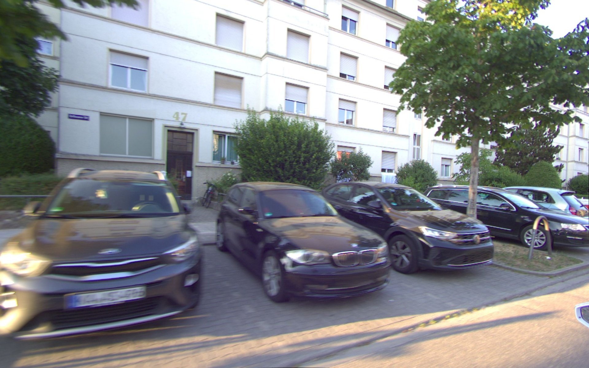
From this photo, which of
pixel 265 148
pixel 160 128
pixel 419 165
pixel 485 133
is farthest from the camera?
pixel 419 165

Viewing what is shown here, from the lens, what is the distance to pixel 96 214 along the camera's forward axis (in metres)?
3.26

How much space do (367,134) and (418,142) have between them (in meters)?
6.16

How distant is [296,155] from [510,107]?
8.03 m

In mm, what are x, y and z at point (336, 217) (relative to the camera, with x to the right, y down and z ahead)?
(599, 454, 4504)

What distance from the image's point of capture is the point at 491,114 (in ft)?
23.8

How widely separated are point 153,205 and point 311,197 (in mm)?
2513

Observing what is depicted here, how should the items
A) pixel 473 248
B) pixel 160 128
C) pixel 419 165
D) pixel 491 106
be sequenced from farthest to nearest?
pixel 419 165 → pixel 160 128 → pixel 491 106 → pixel 473 248

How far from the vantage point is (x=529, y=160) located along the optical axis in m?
26.3

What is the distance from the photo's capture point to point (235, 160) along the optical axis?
55.7 feet

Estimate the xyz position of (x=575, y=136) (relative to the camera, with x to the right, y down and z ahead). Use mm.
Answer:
(35570, -6050, 38520)

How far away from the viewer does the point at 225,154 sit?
17.1m

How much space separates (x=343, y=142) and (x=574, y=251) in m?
14.4

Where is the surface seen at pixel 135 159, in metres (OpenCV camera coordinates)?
(-7.59, -1.24, 14.22)

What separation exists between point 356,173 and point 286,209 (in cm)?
1361

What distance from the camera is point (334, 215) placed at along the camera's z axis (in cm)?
476

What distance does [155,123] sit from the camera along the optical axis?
48.0 ft

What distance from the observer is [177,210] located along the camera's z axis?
154 inches

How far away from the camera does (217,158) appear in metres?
16.5

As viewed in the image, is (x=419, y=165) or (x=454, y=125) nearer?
(x=454, y=125)

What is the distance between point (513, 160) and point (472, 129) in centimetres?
2559

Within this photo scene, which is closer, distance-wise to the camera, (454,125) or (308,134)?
(454,125)

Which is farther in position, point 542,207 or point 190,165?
point 190,165
